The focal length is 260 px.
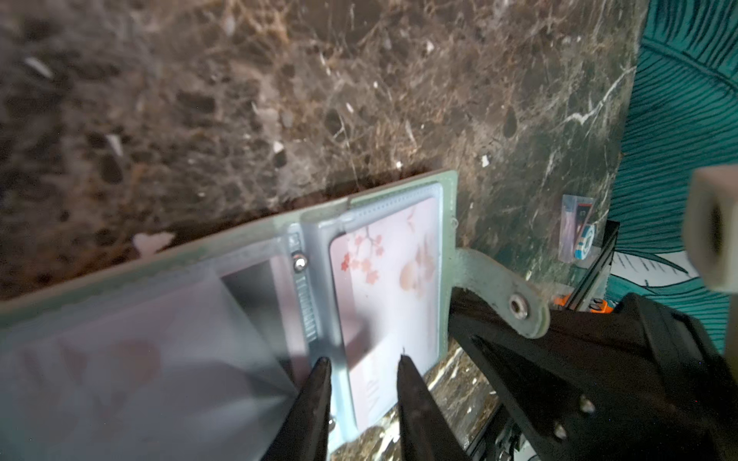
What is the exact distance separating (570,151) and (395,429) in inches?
9.70

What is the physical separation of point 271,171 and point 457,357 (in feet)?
0.55

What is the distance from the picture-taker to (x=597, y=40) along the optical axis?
0.679 ft

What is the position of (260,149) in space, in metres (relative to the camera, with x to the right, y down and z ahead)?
(-0.028, -0.019, 0.073)

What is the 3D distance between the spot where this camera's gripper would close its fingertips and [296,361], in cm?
2.4

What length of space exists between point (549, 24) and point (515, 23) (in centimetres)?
4.2

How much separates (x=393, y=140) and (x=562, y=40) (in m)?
0.16

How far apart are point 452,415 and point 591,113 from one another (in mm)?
272

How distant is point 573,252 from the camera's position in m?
0.27

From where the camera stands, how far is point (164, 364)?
0.06 m

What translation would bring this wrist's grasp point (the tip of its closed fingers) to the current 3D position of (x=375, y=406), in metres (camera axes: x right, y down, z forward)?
(0.007, 0.024, 0.018)

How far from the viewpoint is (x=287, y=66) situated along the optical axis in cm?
7.2

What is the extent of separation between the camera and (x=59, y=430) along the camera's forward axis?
5.3 cm

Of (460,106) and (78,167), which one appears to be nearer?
(78,167)

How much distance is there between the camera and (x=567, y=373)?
4.19 inches

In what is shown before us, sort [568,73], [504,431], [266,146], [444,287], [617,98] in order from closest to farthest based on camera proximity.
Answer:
[266,146] → [444,287] → [568,73] → [504,431] → [617,98]

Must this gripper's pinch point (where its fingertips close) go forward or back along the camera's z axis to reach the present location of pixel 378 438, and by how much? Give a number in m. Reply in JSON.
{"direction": "forward", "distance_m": 0.046}

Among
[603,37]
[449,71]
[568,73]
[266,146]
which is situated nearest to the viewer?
[266,146]

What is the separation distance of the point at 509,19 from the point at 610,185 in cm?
33.5

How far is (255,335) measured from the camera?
2.91 inches

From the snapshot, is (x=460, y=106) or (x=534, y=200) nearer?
(x=460, y=106)

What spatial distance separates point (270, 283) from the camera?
74 mm

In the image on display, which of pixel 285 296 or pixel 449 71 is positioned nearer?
pixel 285 296

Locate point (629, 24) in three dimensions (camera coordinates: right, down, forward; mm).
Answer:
(255, -176, 245)

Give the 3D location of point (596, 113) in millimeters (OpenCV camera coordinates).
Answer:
(222, -96, 244)

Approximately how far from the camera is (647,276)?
0.43m

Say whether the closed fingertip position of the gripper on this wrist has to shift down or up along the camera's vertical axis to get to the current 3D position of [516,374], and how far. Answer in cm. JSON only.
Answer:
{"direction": "down", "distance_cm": 2.4}
